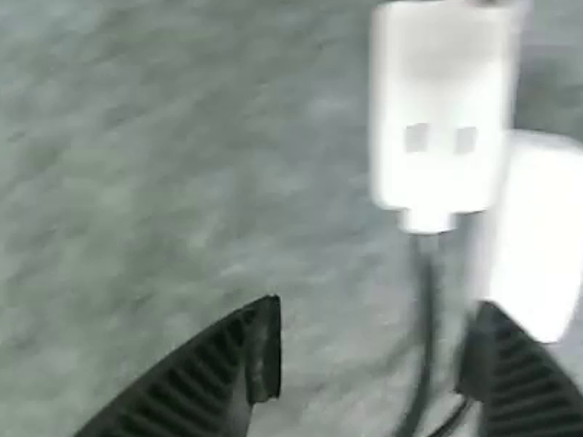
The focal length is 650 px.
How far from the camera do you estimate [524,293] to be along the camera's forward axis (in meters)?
0.177

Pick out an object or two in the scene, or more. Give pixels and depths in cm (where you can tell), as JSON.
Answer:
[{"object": "mat", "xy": [38, 86], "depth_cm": 17.9}, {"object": "white block", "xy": [540, 248], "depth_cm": 17.2}, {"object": "cord", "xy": [424, 333]}, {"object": "socket", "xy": [443, 113], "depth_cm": 15.7}]

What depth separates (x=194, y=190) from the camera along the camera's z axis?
18.3 centimetres

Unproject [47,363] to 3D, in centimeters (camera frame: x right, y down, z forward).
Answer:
(-7.2, 4.3, 20.1)

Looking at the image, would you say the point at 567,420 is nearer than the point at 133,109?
Yes

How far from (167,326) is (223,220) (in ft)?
0.121

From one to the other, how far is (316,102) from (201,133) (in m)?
0.032

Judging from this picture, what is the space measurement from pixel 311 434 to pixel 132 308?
6.7 cm

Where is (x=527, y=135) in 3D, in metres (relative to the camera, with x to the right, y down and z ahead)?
(0.063, -0.022, 0.170)

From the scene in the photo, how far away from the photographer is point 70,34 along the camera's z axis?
174 millimetres

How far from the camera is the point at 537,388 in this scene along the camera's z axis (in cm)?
10.1

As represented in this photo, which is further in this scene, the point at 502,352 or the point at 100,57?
the point at 100,57

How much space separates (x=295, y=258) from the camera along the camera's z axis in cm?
18.7

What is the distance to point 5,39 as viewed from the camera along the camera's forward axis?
0.176 m

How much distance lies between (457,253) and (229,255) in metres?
0.065

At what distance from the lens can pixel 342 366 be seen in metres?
0.195

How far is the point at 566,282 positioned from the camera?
174 mm

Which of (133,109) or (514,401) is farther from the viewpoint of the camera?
(133,109)
